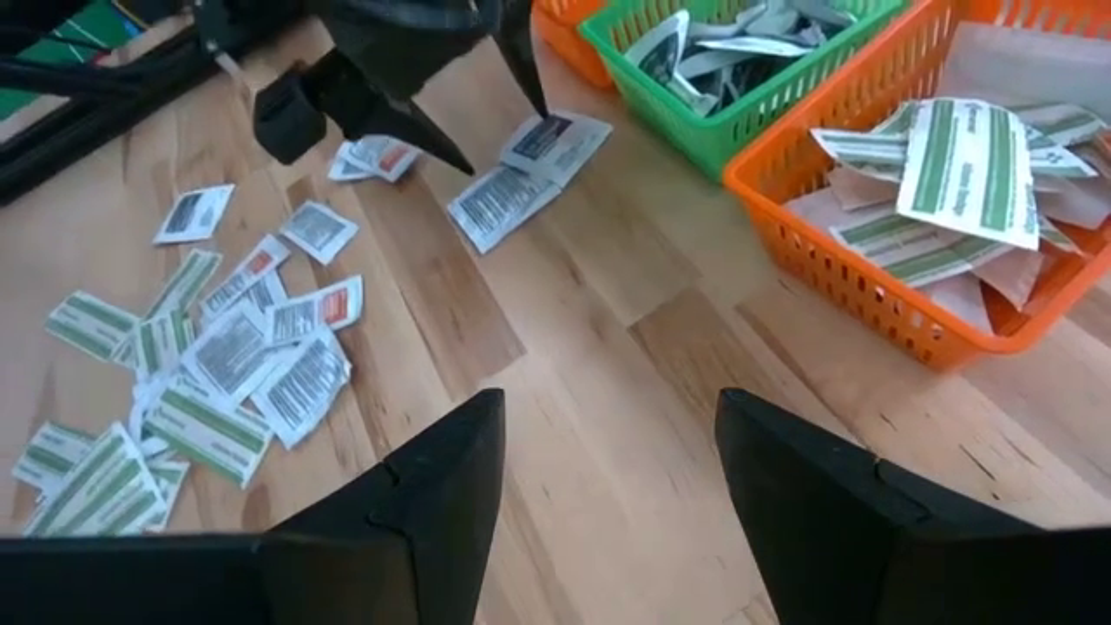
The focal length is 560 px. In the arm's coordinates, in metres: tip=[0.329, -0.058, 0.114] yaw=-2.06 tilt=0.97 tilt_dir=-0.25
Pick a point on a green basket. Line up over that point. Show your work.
Green basket: pixel (712, 138)
Where the gripper would land: (706, 533)
Offset right in the image ~ 0.030 m
Offset up in the image ~ 0.146 m
Image right, in the arm's axes = (cos(yaw), sin(yaw)) = (cos(-2.06), sin(-2.06)) = (-0.470, -0.883)
Image up, in the arm's axes = (-sin(yaw), cos(yaw)) = (0.883, -0.470)
Move = offset right * image right + offset up * image up = 0.030 * (-0.470, -0.883) + 0.146 * (0.883, -0.470) = (0.115, -0.095) m
New position = tip + move = (0.329, -0.058) + (0.115, -0.095) = (0.444, -0.153) m
Distance to move = sqrt(0.115**2 + (-0.095)**2) = 0.149 m
Lined up before the move (within 0.02 m)? 0.149 >= 0.02, so no
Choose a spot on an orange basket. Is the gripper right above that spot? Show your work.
Orange basket: pixel (893, 72)
Where the gripper would land: (706, 533)
Offset right in the image ~ 0.108 m
Offset up in the image ~ 0.171 m
Image right, in the arm's axes = (cos(yaw), sin(yaw)) = (cos(-2.06), sin(-2.06)) = (-0.470, -0.883)
Image up, in the arm's axes = (-sin(yaw), cos(yaw)) = (0.883, -0.470)
Move = offset right * image right + offset up * image up = 0.108 * (-0.470, -0.883) + 0.171 * (0.883, -0.470) = (0.100, -0.176) m
New position = tip + move = (0.329, -0.058) + (0.100, -0.176) = (0.429, -0.234) m
Distance to move = sqrt(0.100**2 + (-0.176)**2) = 0.202 m
Lined up (within 0.02 m)? 0.202 >= 0.02, so no
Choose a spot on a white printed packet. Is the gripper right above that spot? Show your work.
White printed packet: pixel (318, 228)
Where the gripper would land: (706, 533)
Offset right in the image ~ -0.216 m
Offset up in the image ~ 0.195 m
Image right, in the arm's axes = (cos(yaw), sin(yaw)) = (cos(-2.06), sin(-2.06)) = (-0.470, -0.883)
Image up, in the arm's axes = (-sin(yaw), cos(yaw)) = (0.883, -0.470)
Move = offset right * image right + offset up * image up = -0.216 * (-0.470, -0.883) + 0.195 * (0.883, -0.470) = (0.274, 0.099) m
New position = tip + move = (0.329, -0.058) + (0.274, 0.099) = (0.603, 0.041) m
Distance to move = sqrt(0.274**2 + 0.099**2) = 0.291 m
Lined up (within 0.02 m)? 0.291 >= 0.02, so no
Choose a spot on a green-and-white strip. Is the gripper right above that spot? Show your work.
Green-and-white strip: pixel (106, 502)
Where the gripper would land: (706, 533)
Offset right in the image ~ -0.305 m
Offset up in the image ~ 0.031 m
Image right, in the arm's axes = (cos(yaw), sin(yaw)) = (cos(-2.06), sin(-2.06)) = (-0.470, -0.883)
Image up, in the arm's axes = (-sin(yaw), cos(yaw)) = (0.883, -0.470)
Move = offset right * image right + offset up * image up = -0.305 * (-0.470, -0.883) + 0.031 * (0.883, -0.470) = (0.171, 0.255) m
New position = tip + move = (0.329, -0.058) + (0.171, 0.255) = (0.500, 0.197) m
Distance to move = sqrt(0.171**2 + 0.255**2) = 0.307 m
Lined up (within 0.02 m)? 0.307 >= 0.02, so no
